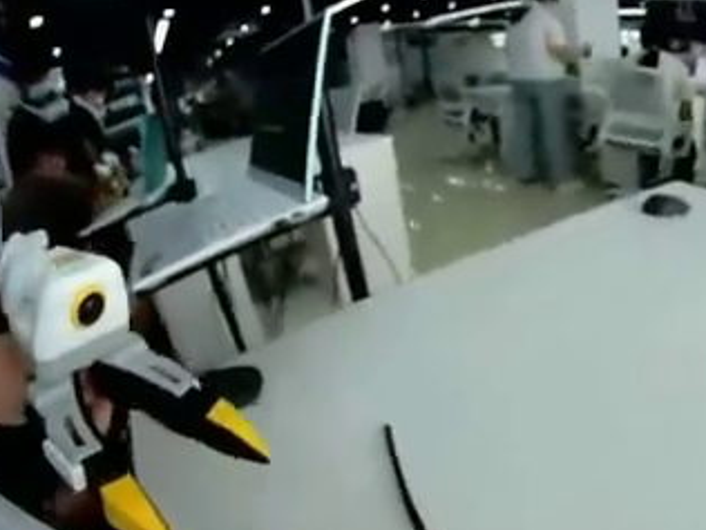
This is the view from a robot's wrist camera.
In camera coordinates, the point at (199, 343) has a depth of 76.3 in.
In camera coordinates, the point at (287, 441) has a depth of 16.7 in.
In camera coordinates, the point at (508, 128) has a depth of 136.3 in.
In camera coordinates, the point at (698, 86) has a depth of 98.4 in.
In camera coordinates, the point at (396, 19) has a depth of 196.5 in.
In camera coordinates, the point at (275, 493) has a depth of 14.5 in.
